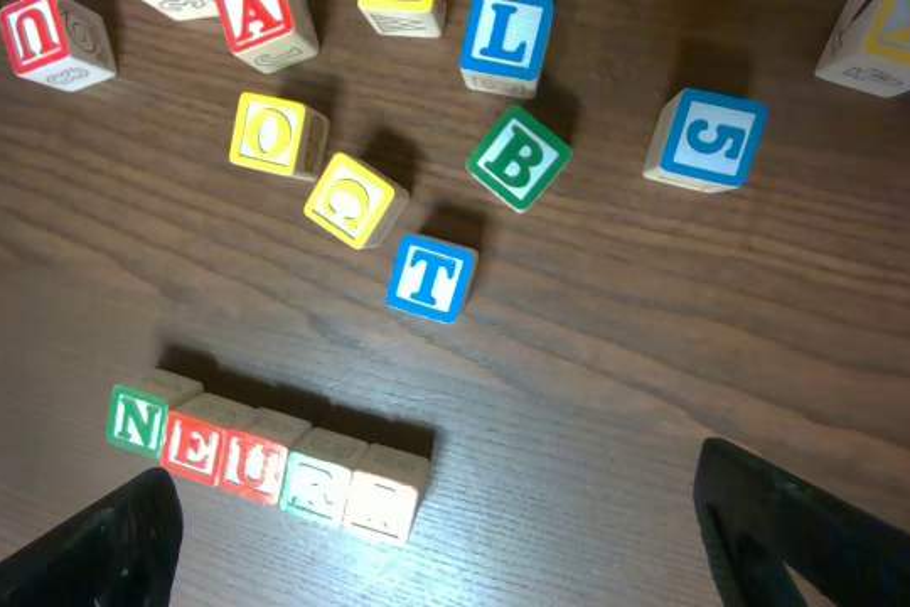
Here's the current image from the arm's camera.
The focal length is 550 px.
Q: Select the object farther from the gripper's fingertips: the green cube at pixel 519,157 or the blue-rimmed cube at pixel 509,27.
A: The blue-rimmed cube.
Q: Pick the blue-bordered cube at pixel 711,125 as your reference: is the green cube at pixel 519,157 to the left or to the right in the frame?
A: Left.
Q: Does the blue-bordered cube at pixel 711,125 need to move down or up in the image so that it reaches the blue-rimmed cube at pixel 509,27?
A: Up.
